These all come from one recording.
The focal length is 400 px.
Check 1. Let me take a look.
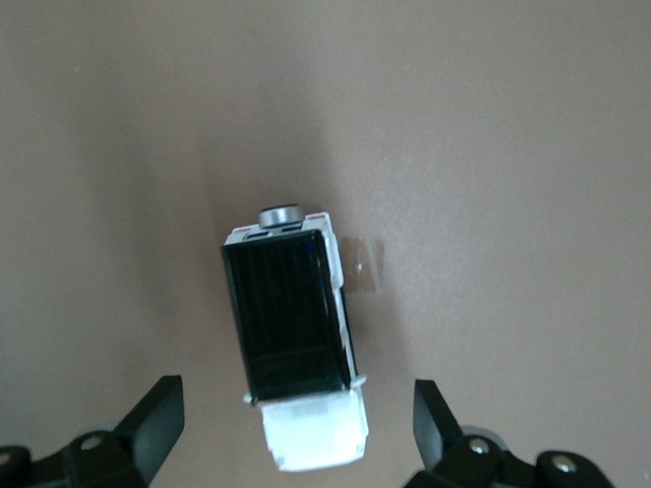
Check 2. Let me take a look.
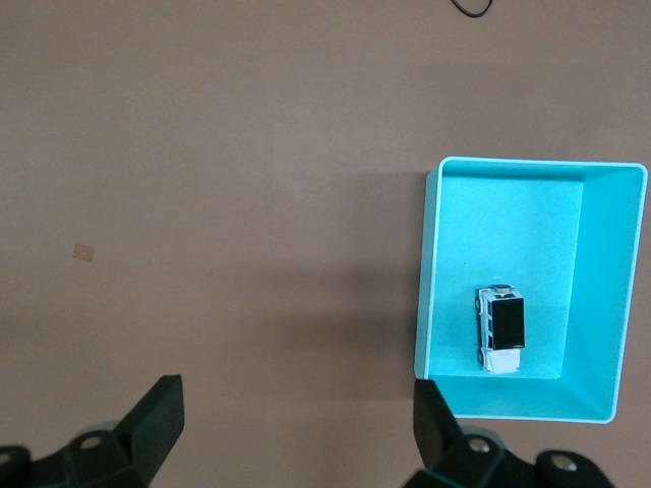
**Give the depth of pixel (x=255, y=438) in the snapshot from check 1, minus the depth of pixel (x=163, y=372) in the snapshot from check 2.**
-37.1 centimeters

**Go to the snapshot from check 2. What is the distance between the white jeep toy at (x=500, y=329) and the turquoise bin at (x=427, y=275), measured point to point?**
Approx. 13.2 centimeters

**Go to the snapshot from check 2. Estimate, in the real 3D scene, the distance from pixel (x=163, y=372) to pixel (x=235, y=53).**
Approx. 47.8 centimeters

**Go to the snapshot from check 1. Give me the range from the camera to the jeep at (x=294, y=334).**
Approx. 16.7 centimeters

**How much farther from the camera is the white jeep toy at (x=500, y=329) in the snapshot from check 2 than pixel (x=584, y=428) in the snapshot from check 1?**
30.4 centimeters

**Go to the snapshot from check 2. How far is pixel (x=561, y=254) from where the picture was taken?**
Approx. 56.3 centimeters

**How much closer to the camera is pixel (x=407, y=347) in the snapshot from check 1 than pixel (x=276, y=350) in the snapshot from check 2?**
36.8 centimeters

